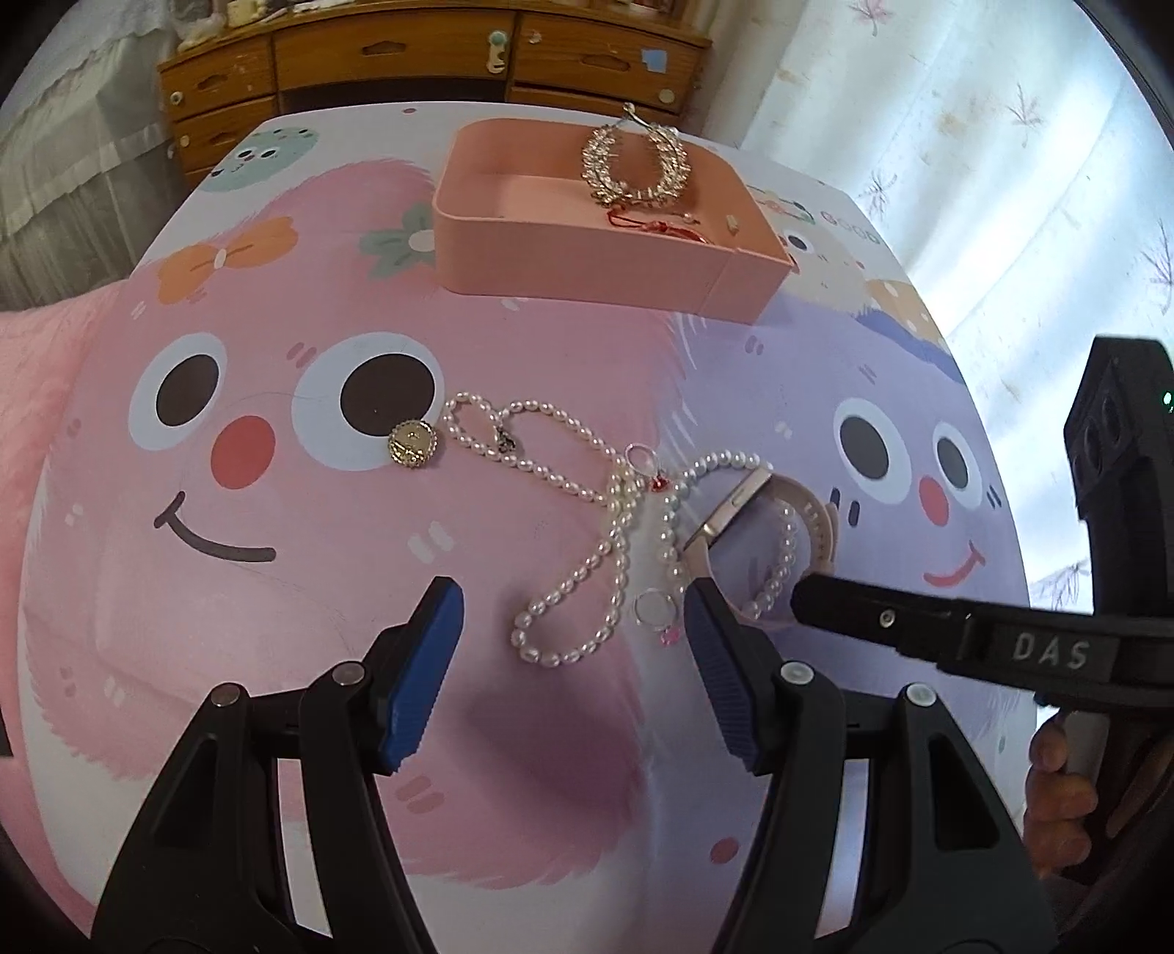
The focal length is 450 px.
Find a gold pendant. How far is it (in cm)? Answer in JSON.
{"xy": [413, 439], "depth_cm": 16.7}
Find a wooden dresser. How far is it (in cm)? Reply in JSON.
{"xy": [658, 78], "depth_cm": 60.7}
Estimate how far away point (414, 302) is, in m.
0.20
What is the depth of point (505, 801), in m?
0.12
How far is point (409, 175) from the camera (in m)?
0.25
